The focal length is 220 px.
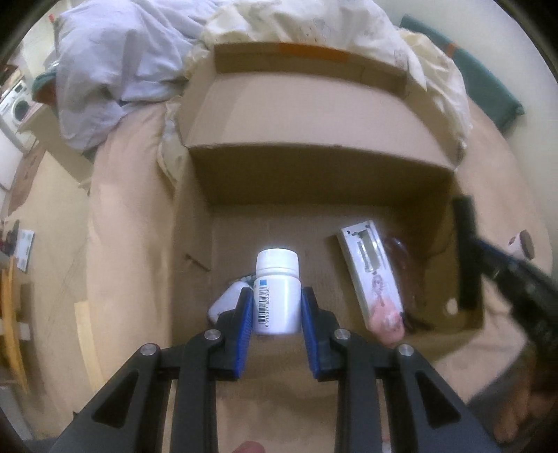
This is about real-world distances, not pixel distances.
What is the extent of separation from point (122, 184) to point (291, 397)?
0.359 m

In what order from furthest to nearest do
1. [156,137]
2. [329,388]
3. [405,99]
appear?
[156,137]
[405,99]
[329,388]

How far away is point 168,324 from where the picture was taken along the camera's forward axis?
0.112m

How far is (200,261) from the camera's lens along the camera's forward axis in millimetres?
189

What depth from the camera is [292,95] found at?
7.73 inches

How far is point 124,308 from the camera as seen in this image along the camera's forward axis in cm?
19.9

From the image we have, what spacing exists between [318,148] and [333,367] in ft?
0.501

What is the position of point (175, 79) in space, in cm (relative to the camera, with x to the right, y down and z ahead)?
(-20.6, -32.0, 31.6)

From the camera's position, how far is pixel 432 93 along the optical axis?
0.923 feet

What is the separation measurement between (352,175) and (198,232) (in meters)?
0.156

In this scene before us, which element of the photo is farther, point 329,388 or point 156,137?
point 156,137

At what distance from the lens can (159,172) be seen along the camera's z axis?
0.866 feet

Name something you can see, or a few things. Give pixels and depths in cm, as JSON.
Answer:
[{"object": "white case", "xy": [227, 301], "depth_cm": 19.3}, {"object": "bed", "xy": [129, 227], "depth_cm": 23.4}, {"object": "white bottle", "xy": [278, 291], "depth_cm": 9.9}, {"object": "box", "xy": [314, 115], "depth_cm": 18.0}, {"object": "white card", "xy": [370, 265], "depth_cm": 21.8}]

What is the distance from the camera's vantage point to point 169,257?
124 millimetres

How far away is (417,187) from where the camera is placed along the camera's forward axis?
0.212 meters

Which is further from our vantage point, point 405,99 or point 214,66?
point 405,99

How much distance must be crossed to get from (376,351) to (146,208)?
28.5cm

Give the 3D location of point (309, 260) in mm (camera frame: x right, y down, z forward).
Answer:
(36, 26, 235)
